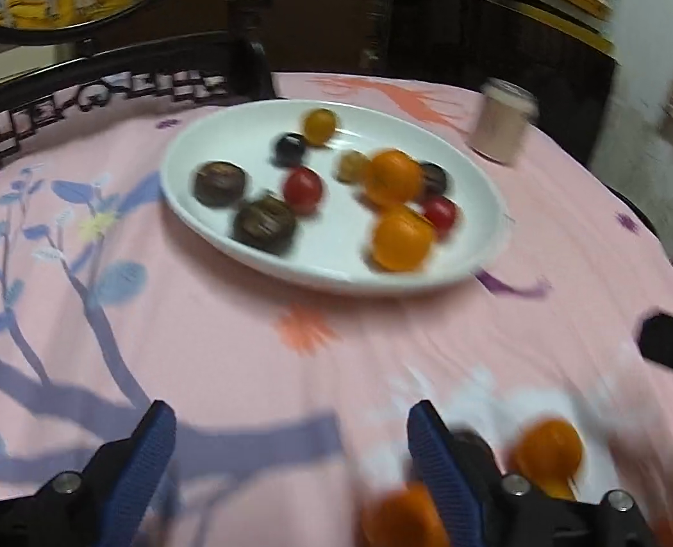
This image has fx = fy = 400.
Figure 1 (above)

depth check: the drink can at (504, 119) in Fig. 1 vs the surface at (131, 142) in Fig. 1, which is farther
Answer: The drink can at (504, 119) in Fig. 1.
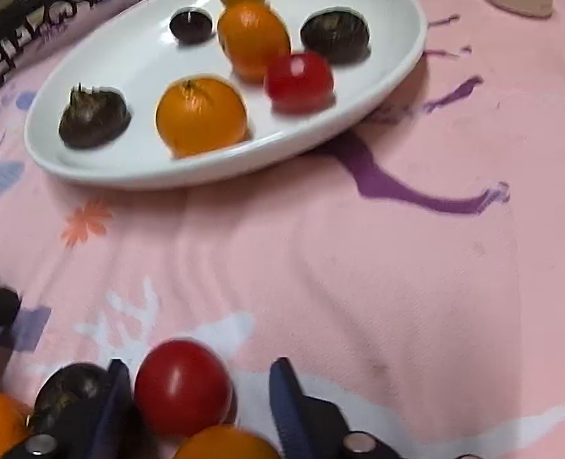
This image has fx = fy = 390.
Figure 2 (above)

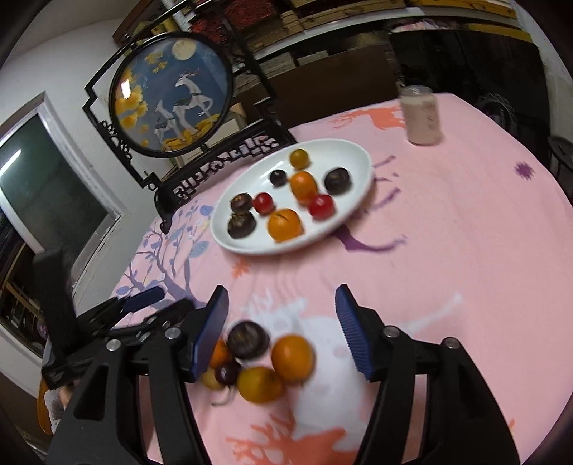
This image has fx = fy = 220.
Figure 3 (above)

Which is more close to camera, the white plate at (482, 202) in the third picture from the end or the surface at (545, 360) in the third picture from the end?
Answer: The surface at (545, 360) in the third picture from the end.
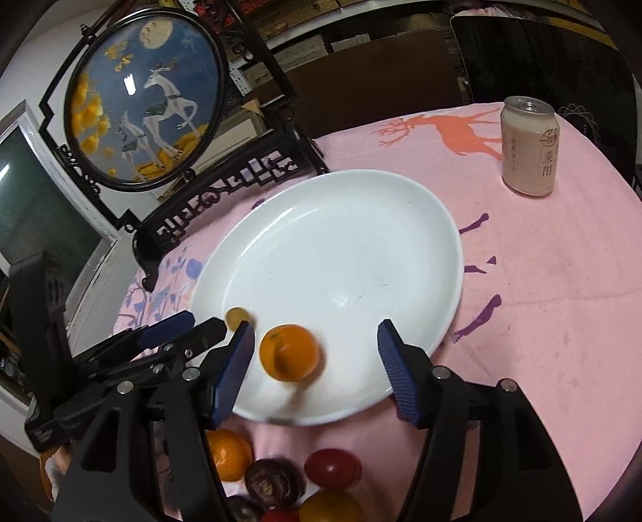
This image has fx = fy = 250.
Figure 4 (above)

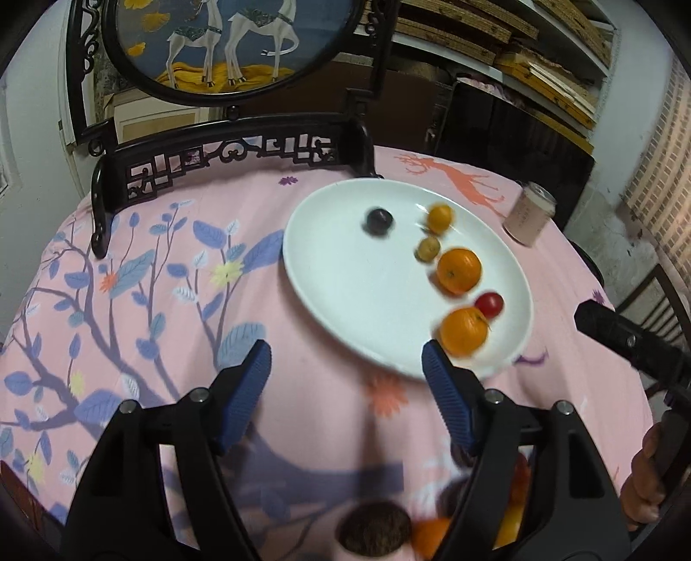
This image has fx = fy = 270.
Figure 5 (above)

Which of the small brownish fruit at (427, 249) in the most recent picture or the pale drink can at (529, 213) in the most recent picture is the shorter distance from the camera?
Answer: The small brownish fruit.
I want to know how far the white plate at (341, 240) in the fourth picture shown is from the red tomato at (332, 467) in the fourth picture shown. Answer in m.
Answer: About 0.194 meters.
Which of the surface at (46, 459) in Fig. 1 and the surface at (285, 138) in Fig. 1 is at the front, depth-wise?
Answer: The surface at (46, 459) in Fig. 1.
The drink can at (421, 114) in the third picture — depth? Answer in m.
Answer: About 0.248 meters.
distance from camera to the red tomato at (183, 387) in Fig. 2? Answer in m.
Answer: About 0.102 meters.
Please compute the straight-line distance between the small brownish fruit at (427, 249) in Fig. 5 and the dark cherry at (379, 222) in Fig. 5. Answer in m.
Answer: About 0.057 meters.
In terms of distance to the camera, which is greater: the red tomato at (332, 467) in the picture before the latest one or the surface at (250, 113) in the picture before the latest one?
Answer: The surface at (250, 113) in the picture before the latest one.
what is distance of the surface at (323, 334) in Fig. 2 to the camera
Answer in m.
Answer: About 0.129 meters.
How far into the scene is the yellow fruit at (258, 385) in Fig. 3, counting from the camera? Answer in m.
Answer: About 0.142 meters.
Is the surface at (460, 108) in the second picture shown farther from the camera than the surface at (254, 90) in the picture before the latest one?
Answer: No.
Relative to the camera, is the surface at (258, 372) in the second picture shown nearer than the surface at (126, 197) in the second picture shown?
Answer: Yes.
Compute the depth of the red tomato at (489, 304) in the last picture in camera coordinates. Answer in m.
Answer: About 0.215 meters.
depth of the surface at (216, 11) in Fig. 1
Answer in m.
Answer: About 0.867 meters.
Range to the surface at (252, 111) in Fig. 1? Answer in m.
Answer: About 0.340 meters.
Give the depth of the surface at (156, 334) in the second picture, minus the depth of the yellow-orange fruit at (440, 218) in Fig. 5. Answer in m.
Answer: -0.151 meters.
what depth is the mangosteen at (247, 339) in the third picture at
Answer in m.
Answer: About 0.186 meters.
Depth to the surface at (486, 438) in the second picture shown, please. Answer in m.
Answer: About 0.097 meters.
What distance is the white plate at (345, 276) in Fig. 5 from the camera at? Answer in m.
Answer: About 0.240 meters.
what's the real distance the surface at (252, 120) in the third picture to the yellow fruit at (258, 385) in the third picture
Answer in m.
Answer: About 1.260 meters.
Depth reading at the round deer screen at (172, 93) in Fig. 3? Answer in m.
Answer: About 0.367 meters.
